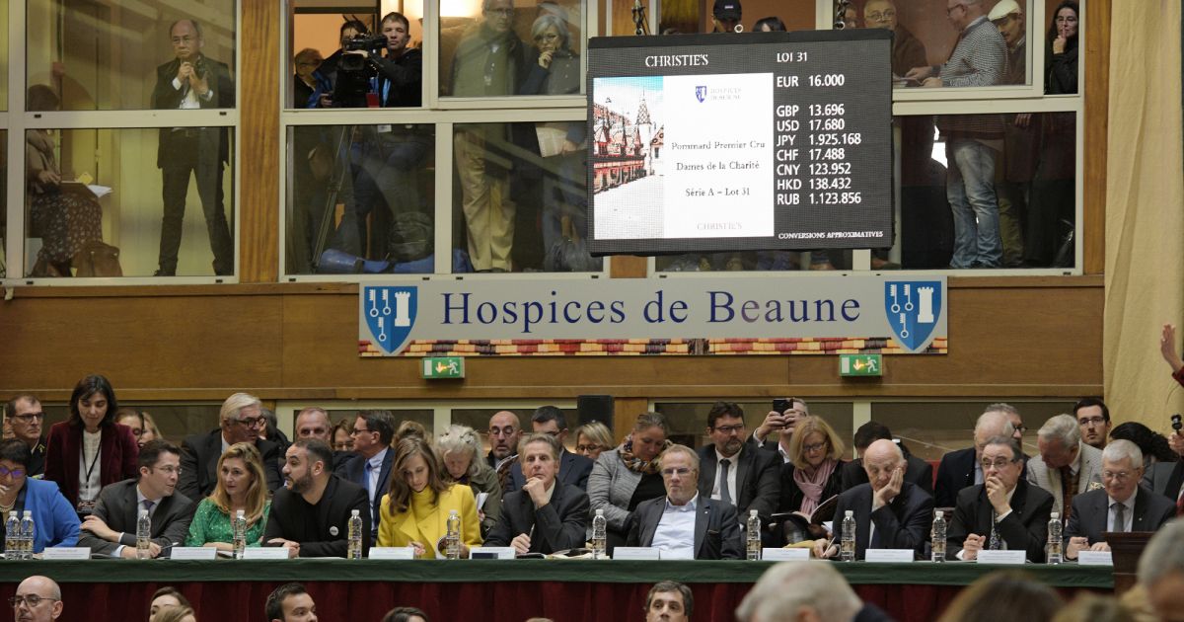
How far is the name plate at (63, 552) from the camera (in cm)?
1626.6
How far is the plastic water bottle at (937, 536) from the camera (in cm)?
1565.6
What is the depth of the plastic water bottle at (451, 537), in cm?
1620.3
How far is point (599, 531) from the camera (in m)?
16.281
